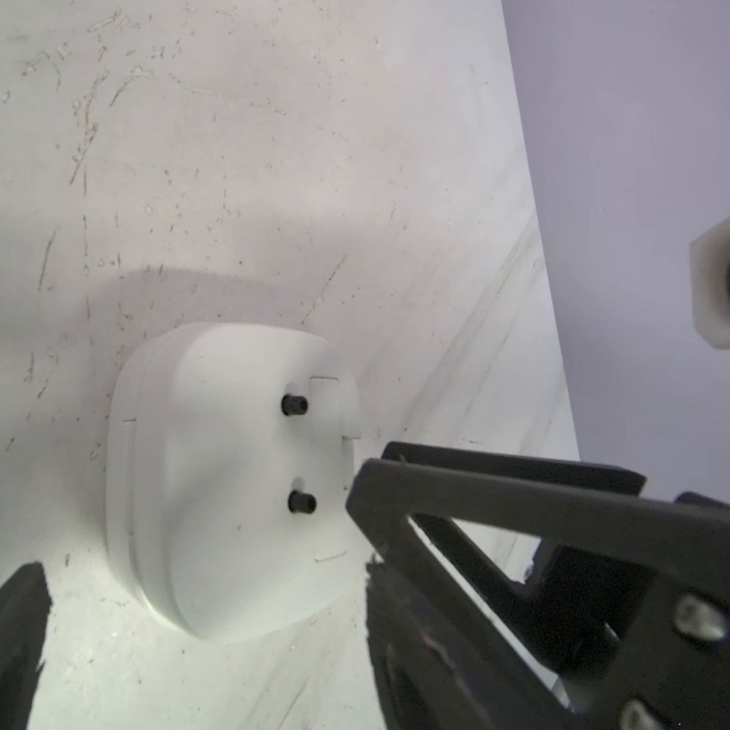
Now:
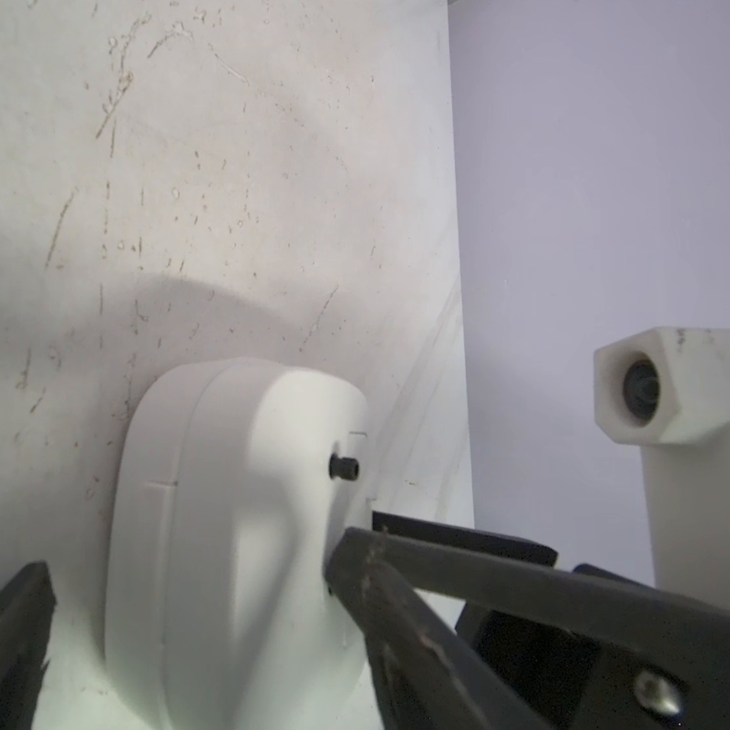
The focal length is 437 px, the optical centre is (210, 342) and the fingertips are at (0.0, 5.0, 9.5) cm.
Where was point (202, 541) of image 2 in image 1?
[148, 461]
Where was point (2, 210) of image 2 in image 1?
[0, 256]
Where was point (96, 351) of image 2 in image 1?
[88, 347]
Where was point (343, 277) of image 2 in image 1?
[352, 247]
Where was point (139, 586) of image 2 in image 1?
[120, 504]
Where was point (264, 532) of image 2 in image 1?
[196, 453]
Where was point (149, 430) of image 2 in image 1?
[121, 393]
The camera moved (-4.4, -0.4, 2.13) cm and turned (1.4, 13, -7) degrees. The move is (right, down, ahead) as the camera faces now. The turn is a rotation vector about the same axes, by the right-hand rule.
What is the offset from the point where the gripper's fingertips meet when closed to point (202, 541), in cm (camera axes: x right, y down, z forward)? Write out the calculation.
Same point in image 1: (148, 461)
Lens distortion: small
Without the rotation = (148, 461) rotated by (-1.4, -13, 7) degrees = (25, 465)
Disparity in x = 25 - 202 = -177 px
Pixels from centre = 25 - 210 = -185 px
Depth = (focal length * move right - pixels from centre * move ahead) / disparity = (437 * (-4.4) - (-185) * 2.13) / (-177) = (-1922.8 - (-394.05)) / (-177) = -1528.75 / (-177) = 8.6 cm
Right of the camera: about -0.2 cm
Down from the camera: about 3.7 cm
Offset = (right, down, depth) - fingertips = (-0.2, 3.7, 8.6) - (0.0, 5.0, 9.5) = (-0.2, -1.3, -0.9) cm
Between the fingers? maybe
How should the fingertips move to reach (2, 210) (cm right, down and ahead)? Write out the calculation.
Same point in image 1: (0, 256)
Lens distortion: small
Without the rotation = (0, 256) rotated by (-1.4, -13, 7) degrees = (-123, 220)
Disparity in x = -123 - 2 = -125 px
Pixels from centre = -123 - 210 = -333 px
Depth = (focal length * move right - pixels from centre * move ahead) / disparity = (437 * (-4.4) - (-333) * 2.13) / (-125) = (-1922.8 - (-709.29)) / (-125) = -1213.51 / (-125) = 9.7 cm
Right of the camera: about -4.6 cm
Down from the camera: about -2.7 cm
Offset = (right, down, depth) - fingertips = (-4.6, -2.7, 9.7) - (0.0, 5.0, 9.5) = (-4.6, -7.7, 0.2) cm
Between the fingers? no
